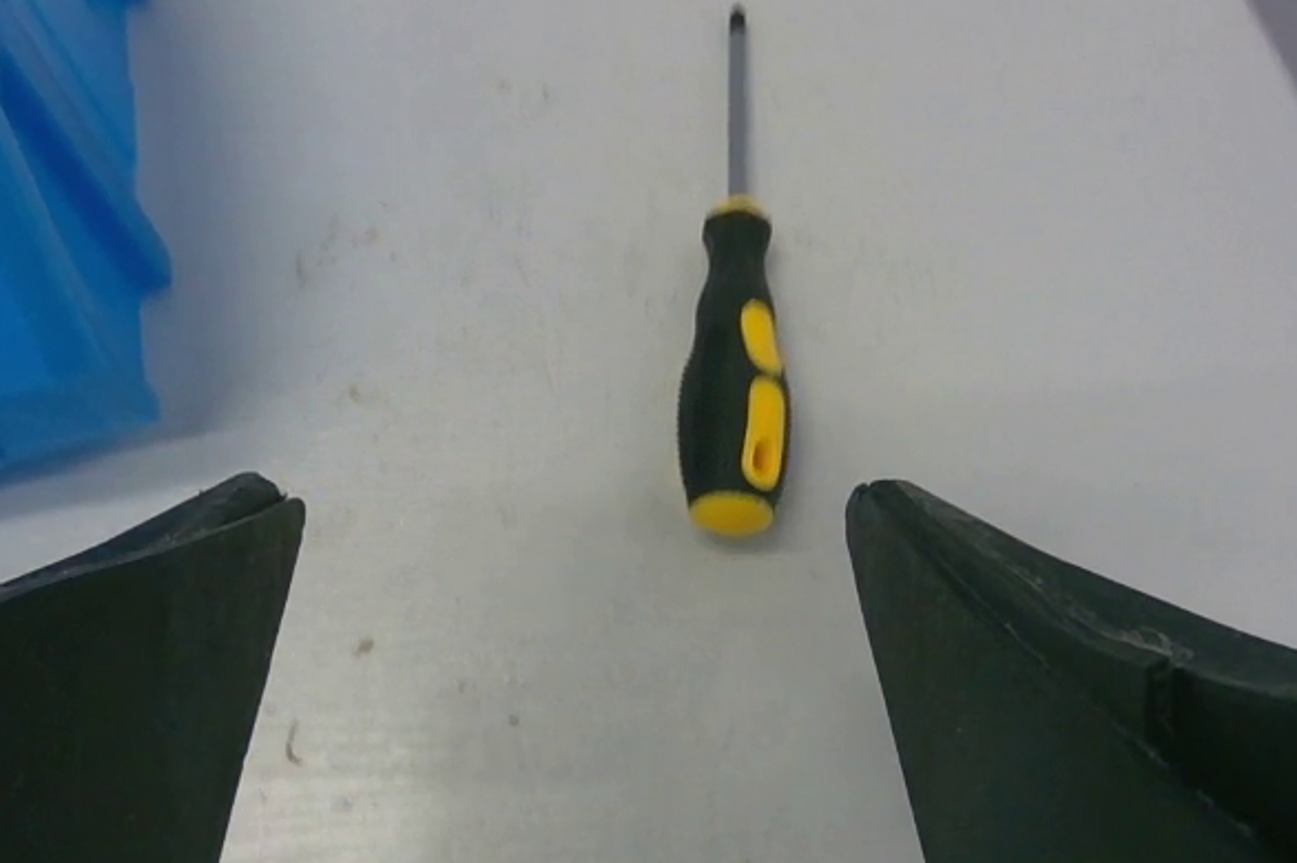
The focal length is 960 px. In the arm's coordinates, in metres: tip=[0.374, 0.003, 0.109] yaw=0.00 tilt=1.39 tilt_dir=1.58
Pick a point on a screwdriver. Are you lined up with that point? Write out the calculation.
Screwdriver: pixel (735, 392)
Going straight down, the gripper lands at: (585, 658)
Error right in the picture ≈ 0.039 m
Error up in the picture ≈ 0.060 m
Picture right, in the arm's axes = (cos(yaw), sin(yaw)) = (cos(0.00), sin(0.00)) = (1.000, 0.000)
Picture up, in the arm's axes = (-sin(yaw), cos(yaw)) = (0.000, 1.000)
Move = error right × picture right + error up × picture up = 0.039 × (1.000, 0.000) + 0.060 × (0.000, 1.000) = (0.039, 0.060) m
New position = tip + move = (0.374, 0.003) + (0.039, 0.060) = (0.413, 0.063) m
Length of the move = √(0.039² + 0.060²) = 0.072 m
Lined up (within 0.02 m)? 0.072 ≥ 0.02, so no
